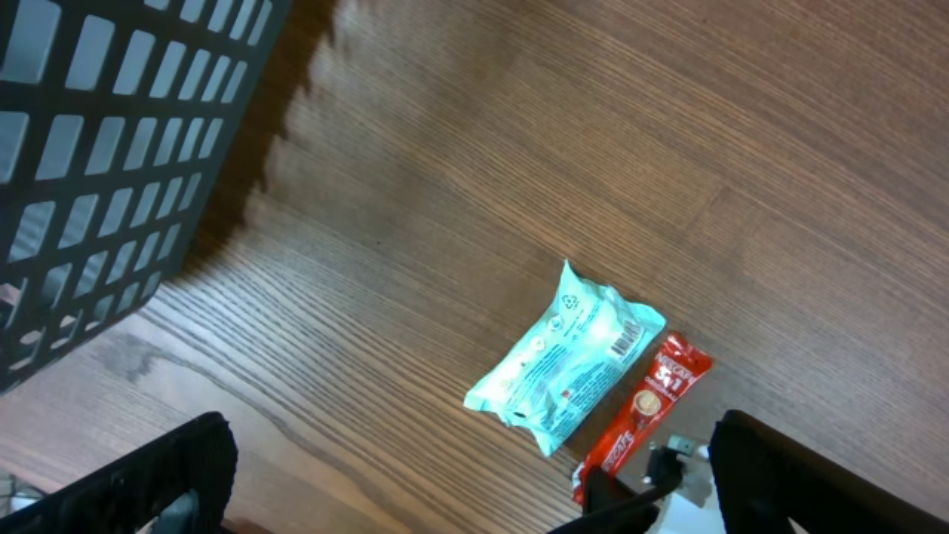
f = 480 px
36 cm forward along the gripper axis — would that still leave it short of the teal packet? No.
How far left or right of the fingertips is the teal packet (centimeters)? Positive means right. 7
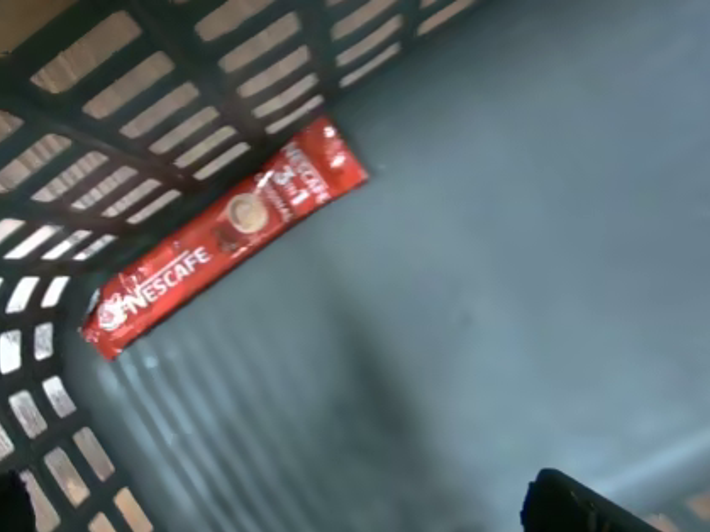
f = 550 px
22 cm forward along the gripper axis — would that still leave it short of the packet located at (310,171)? No.
